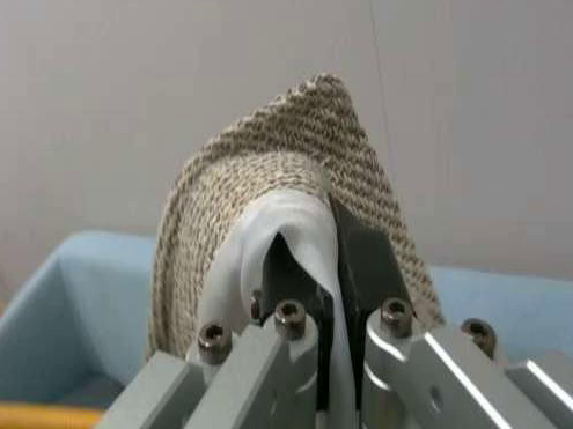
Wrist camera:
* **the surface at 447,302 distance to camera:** 52.7 cm
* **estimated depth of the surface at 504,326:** 46.6 cm
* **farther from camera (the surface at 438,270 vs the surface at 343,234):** The surface at 438,270
